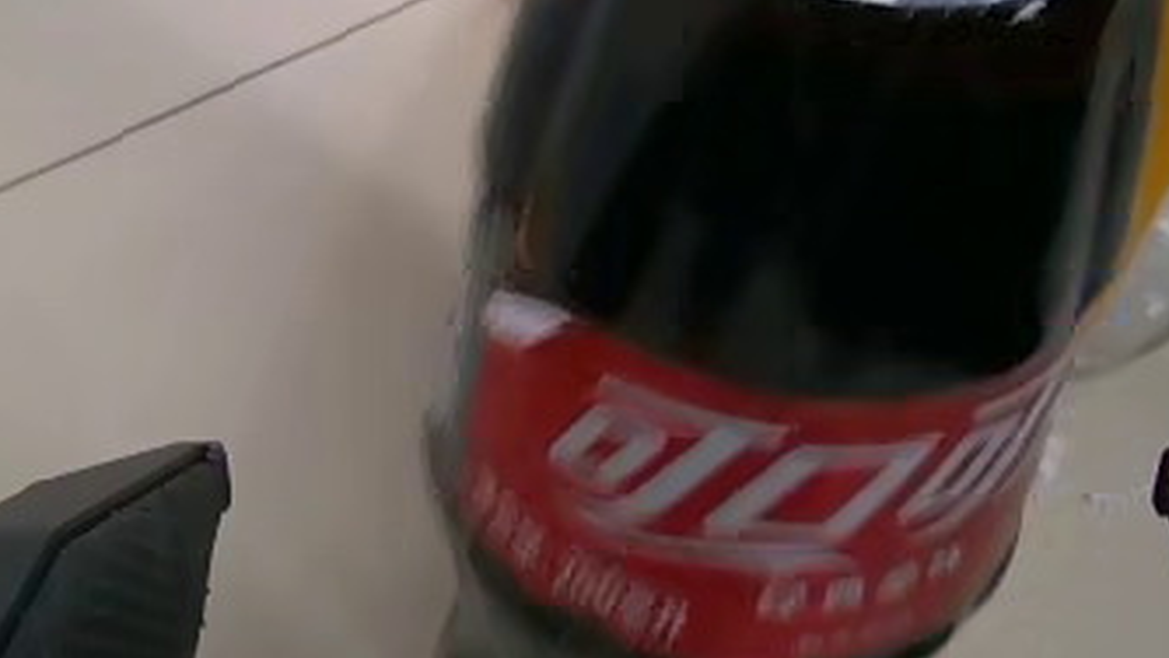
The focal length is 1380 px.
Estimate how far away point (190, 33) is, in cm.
25.5
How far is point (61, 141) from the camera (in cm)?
23.7
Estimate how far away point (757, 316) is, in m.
0.093
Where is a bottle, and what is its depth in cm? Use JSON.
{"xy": [817, 127], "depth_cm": 8.7}
